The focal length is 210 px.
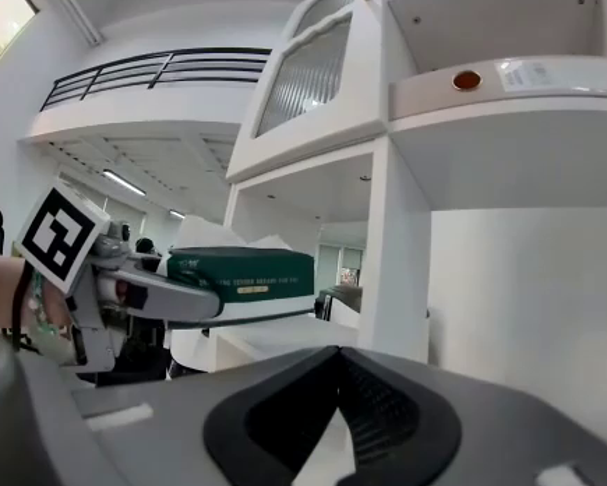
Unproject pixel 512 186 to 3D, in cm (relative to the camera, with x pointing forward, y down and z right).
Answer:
(19.3, -7.9, 27.6)

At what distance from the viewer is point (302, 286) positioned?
0.238 metres

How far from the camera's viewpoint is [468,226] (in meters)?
0.831

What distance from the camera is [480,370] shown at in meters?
0.604

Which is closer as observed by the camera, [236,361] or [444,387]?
[444,387]

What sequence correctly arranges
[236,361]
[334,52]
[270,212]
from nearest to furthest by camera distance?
[334,52], [236,361], [270,212]

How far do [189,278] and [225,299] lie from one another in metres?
0.037

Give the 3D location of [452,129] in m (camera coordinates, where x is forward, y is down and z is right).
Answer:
(0.147, -0.106, 0.132)

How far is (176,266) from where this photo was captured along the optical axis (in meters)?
0.177

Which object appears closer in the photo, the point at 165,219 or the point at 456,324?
the point at 456,324

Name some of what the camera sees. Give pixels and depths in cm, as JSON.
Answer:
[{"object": "pack", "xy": [242, 274], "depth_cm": 20.0}]

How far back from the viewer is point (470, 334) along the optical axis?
0.708 meters

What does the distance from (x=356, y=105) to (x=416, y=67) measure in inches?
11.58

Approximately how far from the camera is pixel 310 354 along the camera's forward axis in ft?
0.323

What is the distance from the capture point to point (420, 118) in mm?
159

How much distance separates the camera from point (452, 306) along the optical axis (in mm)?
860

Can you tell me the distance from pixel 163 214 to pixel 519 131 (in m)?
6.613

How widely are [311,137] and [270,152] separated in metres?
0.080
